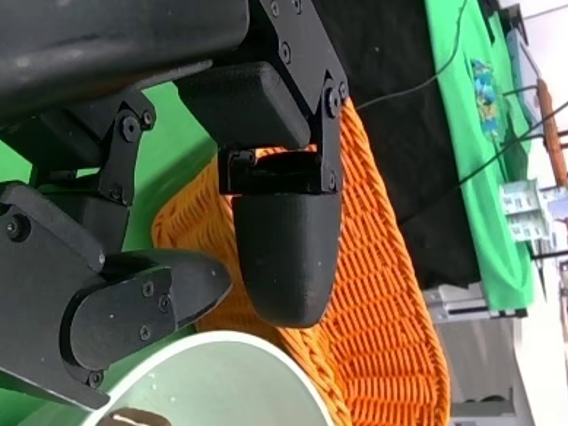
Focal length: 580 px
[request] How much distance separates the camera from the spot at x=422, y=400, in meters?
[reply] Approximately 0.460m
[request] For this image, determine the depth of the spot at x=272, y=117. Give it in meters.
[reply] Approximately 0.121m
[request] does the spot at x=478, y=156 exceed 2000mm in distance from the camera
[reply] No
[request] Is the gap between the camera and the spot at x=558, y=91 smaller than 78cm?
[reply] No
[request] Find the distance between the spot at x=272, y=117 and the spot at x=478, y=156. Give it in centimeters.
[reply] Approximately 82.8cm
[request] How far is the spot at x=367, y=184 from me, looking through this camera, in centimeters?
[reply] Approximately 42.3cm
